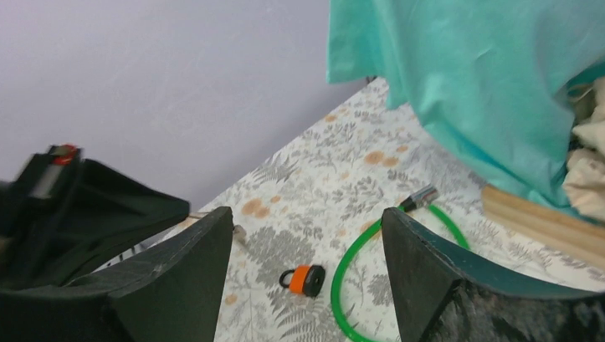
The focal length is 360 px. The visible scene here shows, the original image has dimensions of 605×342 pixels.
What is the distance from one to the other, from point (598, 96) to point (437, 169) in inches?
9.41

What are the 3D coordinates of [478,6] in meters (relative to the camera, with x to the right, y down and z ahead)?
(0.174, -0.163, 0.351)

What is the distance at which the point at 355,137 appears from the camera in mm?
779

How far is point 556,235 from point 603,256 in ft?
0.151

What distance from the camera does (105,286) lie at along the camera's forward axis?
0.071 metres

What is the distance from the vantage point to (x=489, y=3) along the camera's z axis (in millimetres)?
346

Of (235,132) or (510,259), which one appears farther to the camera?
(235,132)

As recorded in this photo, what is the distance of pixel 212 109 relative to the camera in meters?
0.812

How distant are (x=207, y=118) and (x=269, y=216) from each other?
281mm

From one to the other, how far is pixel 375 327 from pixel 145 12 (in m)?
0.671

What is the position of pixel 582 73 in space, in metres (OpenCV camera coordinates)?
(0.314, -0.110, 0.395)

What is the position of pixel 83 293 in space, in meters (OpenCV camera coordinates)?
(-0.038, 0.021, 0.062)

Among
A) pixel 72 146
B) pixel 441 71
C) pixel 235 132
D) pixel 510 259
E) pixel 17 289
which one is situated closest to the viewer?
pixel 17 289

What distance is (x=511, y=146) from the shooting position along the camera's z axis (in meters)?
0.424

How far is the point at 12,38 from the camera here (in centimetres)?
60.1

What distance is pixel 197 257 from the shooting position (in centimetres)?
10.4

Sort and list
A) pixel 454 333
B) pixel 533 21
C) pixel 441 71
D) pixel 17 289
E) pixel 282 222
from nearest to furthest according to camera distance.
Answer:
pixel 454 333 → pixel 17 289 → pixel 533 21 → pixel 441 71 → pixel 282 222

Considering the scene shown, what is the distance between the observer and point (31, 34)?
61.0 cm

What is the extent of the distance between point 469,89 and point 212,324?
37.8 centimetres

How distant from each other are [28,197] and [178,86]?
60.1 cm

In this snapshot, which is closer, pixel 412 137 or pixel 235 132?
pixel 412 137

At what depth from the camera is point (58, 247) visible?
0.205m

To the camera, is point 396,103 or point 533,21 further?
point 396,103
